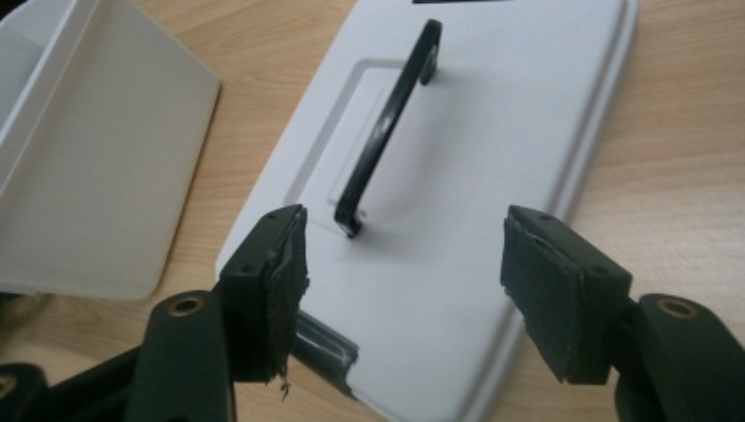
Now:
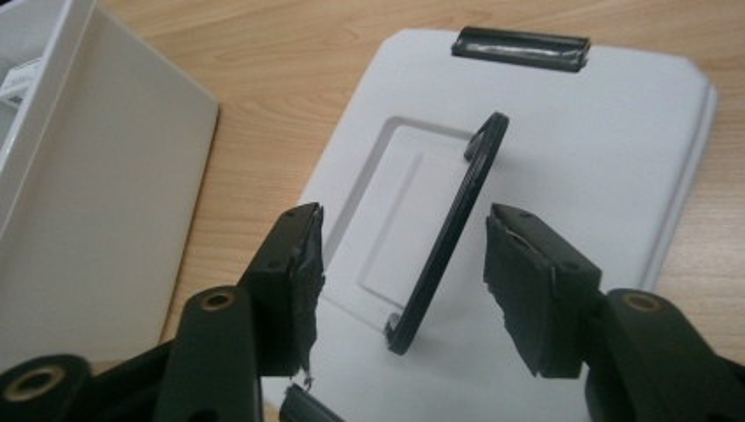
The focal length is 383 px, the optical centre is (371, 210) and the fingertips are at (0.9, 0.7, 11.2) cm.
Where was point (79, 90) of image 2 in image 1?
[89, 57]
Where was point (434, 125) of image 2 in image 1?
[395, 61]
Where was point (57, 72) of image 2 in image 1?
[69, 40]
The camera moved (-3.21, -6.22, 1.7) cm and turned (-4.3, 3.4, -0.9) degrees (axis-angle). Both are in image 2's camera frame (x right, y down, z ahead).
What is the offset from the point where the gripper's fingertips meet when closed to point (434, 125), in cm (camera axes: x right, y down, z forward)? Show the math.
Same point in image 1: (395, 61)
Lens distortion: small
With the camera's turn undone = (395, 61) rotated by (4.3, -3.4, 0.9) degrees = (375, 27)
Disparity in y = 27 - 125 = -98 px
Pixels from centre = 27 - 210 = -183 px
Depth = (focal length * move down - pixels from centre * move ahead) / disparity = (383 * (-6.22) - (-183) * 1.7) / (-98) = (-2382.26 - (-311.1)) / (-98) = -2071.16 / (-98) = 21.1 cm
Right of the camera = (x - centre x) * depth / focal length = (434 - 371) * 21.1 / 383 = 3.5 cm
Down from the camera = (y - centre y) * depth / focal length = (125 - 210) * 21.1 / 383 = -4.7 cm
Offset = (right, down, depth) - fingertips = (3.5, -4.7, 21.1) - (0.9, 0.7, 11.2) = (2.6, -5.4, 9.9) cm
Between the fingers? no
